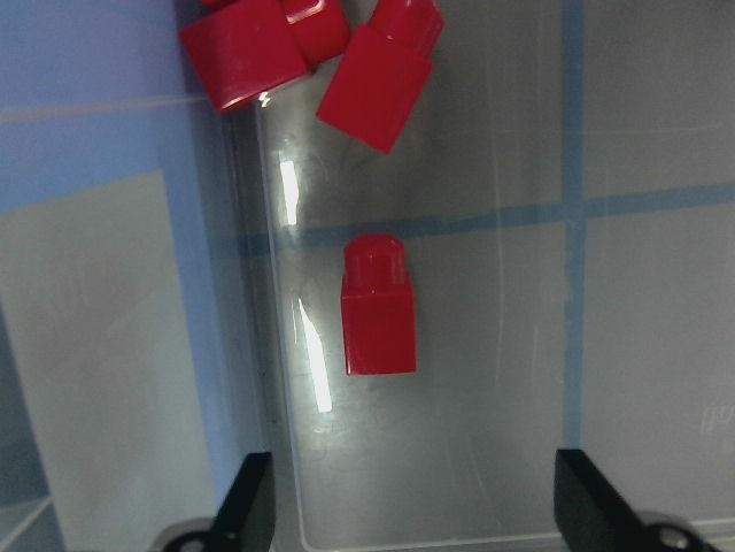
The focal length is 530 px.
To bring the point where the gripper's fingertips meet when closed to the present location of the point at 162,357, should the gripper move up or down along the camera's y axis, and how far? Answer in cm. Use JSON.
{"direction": "up", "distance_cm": 3.2}

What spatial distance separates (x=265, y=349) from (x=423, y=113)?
135mm

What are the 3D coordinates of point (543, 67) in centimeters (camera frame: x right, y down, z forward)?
(7.5, -9.1, 22.9)

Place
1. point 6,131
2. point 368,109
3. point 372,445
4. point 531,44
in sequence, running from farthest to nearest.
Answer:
point 372,445 > point 531,44 > point 368,109 > point 6,131

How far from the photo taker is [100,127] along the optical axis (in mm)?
141

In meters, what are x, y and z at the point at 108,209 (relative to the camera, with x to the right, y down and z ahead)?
(-0.070, -0.018, 0.143)

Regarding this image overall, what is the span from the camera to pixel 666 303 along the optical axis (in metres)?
0.265

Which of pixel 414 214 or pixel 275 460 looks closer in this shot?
pixel 414 214

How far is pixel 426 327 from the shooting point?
0.265m

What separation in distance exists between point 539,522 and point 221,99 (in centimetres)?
27.7

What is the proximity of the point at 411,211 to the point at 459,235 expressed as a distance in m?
0.026

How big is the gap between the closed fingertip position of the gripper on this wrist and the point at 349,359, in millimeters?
73

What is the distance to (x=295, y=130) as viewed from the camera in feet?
0.767

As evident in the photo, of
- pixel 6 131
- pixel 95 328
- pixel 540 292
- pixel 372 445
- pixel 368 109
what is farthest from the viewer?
pixel 372 445

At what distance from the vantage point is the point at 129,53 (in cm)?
15.9

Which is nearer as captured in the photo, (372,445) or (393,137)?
(393,137)

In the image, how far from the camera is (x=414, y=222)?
249 mm

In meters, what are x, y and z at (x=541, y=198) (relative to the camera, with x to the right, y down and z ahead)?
(0.079, -0.037, 0.247)

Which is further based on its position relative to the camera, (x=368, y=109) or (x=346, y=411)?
(x=346, y=411)

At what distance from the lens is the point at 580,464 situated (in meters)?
0.137

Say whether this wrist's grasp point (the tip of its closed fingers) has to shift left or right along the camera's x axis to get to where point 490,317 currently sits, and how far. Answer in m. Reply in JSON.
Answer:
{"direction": "right", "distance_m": 0.047}

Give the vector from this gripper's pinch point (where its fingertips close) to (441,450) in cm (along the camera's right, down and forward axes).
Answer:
(2.6, 3.5, 12.7)

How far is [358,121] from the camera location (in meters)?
0.199

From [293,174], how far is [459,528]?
217 mm

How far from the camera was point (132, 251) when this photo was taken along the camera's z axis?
0.155 m

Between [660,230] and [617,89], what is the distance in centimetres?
7.0

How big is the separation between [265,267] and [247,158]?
0.051 metres
